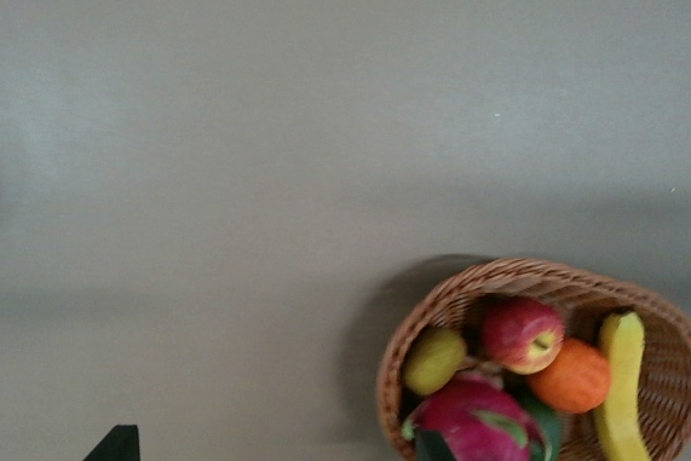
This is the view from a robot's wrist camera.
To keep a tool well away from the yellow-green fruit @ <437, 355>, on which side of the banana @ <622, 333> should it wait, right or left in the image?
right
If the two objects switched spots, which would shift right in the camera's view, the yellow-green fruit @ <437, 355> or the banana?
the yellow-green fruit
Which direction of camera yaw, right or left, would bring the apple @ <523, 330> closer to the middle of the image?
right
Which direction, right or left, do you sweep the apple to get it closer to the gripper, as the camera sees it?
left
